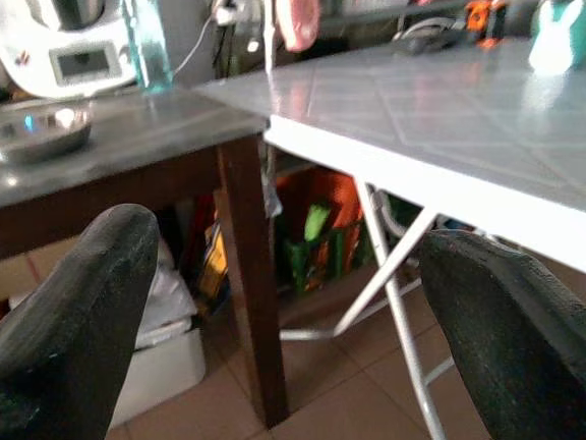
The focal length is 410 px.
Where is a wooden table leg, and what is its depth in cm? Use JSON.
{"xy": [238, 200], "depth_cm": 63.9}
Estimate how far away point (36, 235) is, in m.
0.511
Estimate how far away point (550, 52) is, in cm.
63.4
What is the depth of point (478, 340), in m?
0.078
